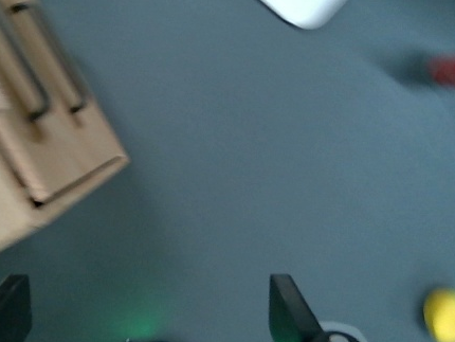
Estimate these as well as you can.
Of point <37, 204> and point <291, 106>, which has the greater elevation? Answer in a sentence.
Point <37, 204> is higher.
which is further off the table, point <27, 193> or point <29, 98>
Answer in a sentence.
Point <27, 193> is higher.
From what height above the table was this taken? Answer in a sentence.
The camera is at 0.657 meters.
